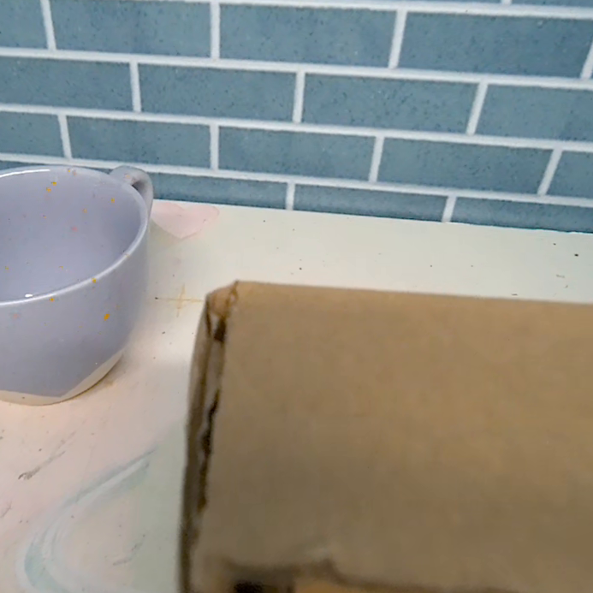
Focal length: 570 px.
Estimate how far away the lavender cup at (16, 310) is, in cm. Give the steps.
Actual size ≈ 12.4 cm
Endpoints: (16, 169), (16, 401)
Size in the image = 401 - 169 = 232 px
Depth = focal length * actual size / size in the image = 570 * 12.4 / 232 = 30.5 cm
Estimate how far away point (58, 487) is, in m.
0.257
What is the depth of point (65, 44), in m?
0.438
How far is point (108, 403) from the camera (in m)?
0.294
